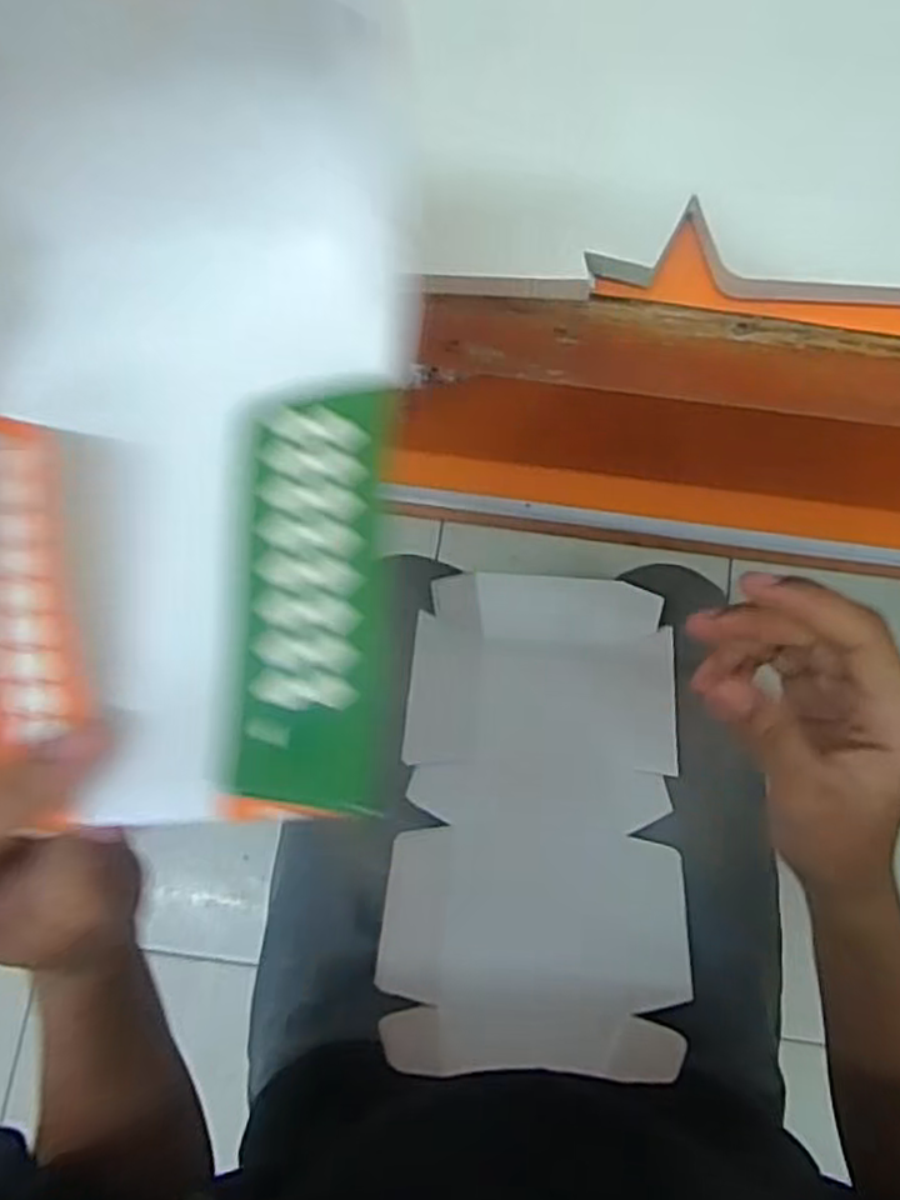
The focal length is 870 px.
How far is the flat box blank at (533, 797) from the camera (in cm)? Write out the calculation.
Endpoints: (546, 576), (530, 1068)
Real span: about 31.8 cm
Span in the image = sqrt((546 - 530)^2 + (1068 - 576)^2) = 492 px
Depth = focal length * real span / span in the image = 870 * 31.8 / 492 = 56.2 cm
